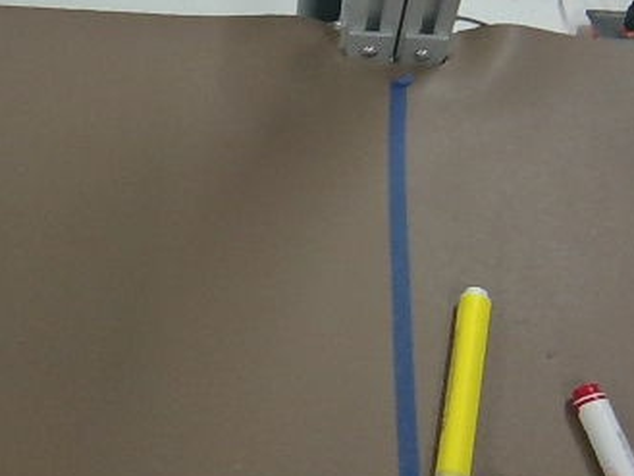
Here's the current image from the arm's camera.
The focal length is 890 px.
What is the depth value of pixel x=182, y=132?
The depth of pixel x=182, y=132 is 522 mm.
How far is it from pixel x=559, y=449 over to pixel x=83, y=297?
The distance separating pixel x=559, y=449 and pixel x=83, y=297 is roughly 256 mm.
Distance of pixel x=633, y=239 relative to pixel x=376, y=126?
The estimated distance from pixel x=633, y=239 to pixel x=376, y=126 is 155 mm.
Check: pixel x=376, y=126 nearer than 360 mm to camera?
no
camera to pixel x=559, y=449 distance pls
The camera sees pixel x=559, y=449 at a depth of 465 mm.
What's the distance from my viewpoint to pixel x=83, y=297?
Pixel x=83, y=297 lies at roughly 479 mm from the camera.
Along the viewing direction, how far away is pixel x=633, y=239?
The picture puts pixel x=633, y=239 at a depth of 512 mm.
